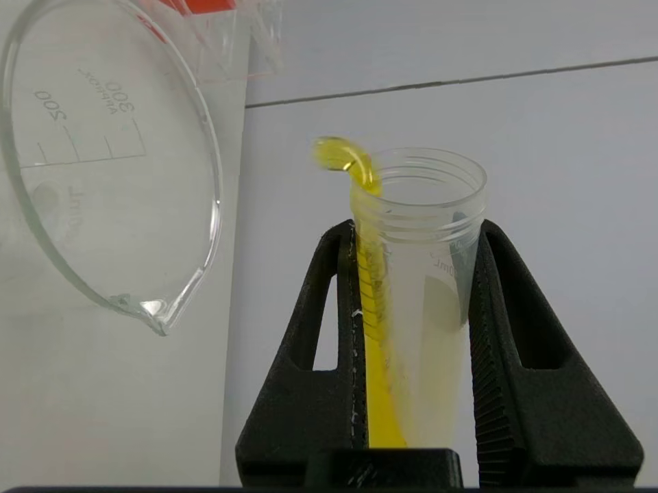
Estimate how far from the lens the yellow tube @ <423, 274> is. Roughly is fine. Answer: 9 cm
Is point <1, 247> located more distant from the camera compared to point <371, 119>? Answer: nope
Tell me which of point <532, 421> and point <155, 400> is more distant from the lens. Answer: point <155, 400>
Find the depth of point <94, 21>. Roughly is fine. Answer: 26 cm
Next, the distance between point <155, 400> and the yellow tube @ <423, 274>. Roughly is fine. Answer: 25 cm
